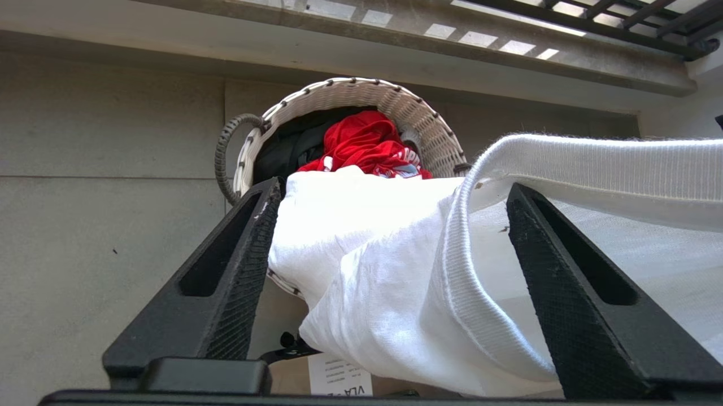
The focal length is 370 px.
- 3D distance between the surface at (398, 158) and the surface at (401, 166): 0.014 m.
- distance from camera to the surface at (401, 166): 0.623 m.
- the surface at (398, 158) depth: 0.618 m.
